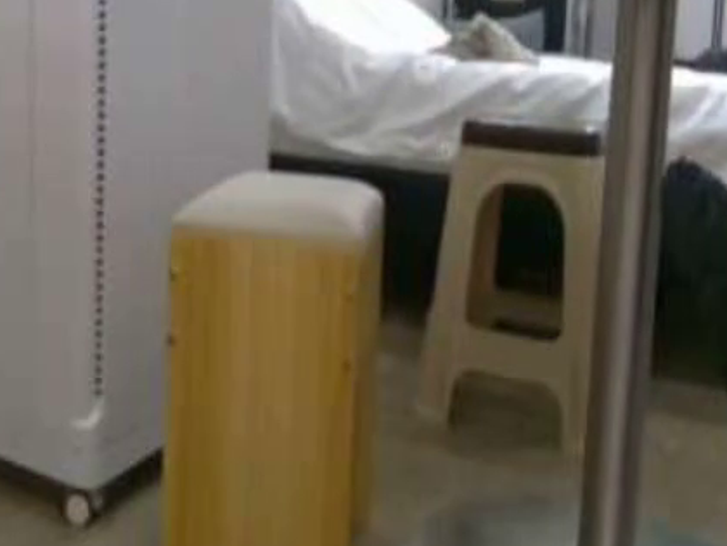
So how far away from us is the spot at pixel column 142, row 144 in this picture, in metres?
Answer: 1.310 metres
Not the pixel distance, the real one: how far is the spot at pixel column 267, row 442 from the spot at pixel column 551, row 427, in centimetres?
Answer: 97.9 centimetres
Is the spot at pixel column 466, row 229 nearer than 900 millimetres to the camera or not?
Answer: no
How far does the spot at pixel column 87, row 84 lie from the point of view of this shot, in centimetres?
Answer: 119.0 centimetres
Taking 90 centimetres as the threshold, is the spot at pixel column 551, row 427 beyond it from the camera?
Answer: yes
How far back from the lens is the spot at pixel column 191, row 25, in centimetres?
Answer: 139.2 centimetres
